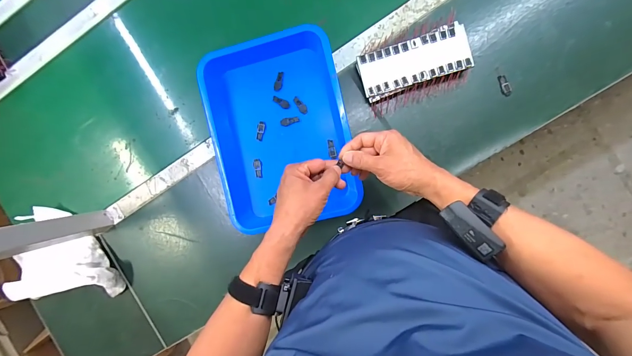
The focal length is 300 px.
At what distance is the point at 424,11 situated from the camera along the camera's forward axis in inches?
22.78

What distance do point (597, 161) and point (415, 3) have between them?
1182 mm

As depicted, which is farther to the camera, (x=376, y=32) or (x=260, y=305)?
(x=376, y=32)

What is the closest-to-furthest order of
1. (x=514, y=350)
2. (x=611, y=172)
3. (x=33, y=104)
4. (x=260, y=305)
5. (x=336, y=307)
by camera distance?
(x=514, y=350)
(x=336, y=307)
(x=260, y=305)
(x=33, y=104)
(x=611, y=172)

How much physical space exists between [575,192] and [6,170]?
6.149 ft

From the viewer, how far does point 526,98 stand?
559 mm

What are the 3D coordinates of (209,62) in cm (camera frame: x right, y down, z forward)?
(-20.8, -22.4, 57.9)

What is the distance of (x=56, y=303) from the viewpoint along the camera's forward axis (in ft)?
2.224

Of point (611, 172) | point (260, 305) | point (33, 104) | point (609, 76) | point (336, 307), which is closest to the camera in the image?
point (336, 307)

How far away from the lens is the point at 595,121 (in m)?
1.213

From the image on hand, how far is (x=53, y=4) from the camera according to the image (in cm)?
72.3

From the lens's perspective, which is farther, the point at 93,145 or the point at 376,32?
the point at 93,145

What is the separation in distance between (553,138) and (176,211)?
1.427 m

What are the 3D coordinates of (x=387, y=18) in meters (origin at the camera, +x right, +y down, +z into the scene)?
(0.142, -0.317, 0.590)

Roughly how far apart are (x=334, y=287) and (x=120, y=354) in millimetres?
609

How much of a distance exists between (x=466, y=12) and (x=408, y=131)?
244mm

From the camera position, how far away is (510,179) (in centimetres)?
125.1

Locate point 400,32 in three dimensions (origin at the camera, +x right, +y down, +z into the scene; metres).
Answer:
(0.164, -0.281, 0.575)

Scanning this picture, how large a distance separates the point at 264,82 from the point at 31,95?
55.1cm

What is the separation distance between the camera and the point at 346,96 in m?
0.603

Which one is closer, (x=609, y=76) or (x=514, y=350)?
(x=514, y=350)

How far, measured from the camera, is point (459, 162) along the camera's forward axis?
0.580m

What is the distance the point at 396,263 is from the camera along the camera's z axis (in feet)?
0.999
